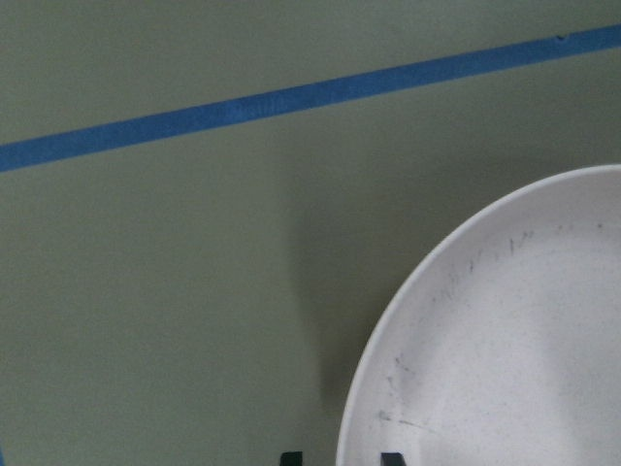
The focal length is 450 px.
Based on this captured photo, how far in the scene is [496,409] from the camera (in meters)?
0.18

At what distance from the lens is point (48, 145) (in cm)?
17.2

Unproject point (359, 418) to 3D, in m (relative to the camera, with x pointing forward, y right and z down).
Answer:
(0.165, 0.018, 0.067)

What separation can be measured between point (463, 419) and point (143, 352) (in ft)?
0.43

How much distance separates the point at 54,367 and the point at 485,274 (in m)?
0.17

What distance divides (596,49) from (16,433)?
0.29 metres

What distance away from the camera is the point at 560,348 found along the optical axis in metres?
0.19

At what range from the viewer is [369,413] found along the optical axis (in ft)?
0.56

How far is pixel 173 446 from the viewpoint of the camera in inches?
6.96

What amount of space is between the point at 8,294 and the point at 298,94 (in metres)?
0.14

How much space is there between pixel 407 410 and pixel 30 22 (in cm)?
20.9

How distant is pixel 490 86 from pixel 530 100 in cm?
1.9

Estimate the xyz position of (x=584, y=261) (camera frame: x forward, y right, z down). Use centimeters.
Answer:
(18.6, 11.3, 1.1)

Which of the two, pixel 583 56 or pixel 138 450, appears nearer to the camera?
pixel 138 450

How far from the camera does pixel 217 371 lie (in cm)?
17.9

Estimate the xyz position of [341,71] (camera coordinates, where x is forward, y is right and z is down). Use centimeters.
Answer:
(18.5, 1.2, -6.7)

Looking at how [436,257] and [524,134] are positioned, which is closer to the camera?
[436,257]

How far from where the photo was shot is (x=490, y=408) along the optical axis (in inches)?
7.21

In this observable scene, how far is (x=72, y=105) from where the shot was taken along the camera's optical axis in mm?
173

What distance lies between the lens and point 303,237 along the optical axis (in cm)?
18.3
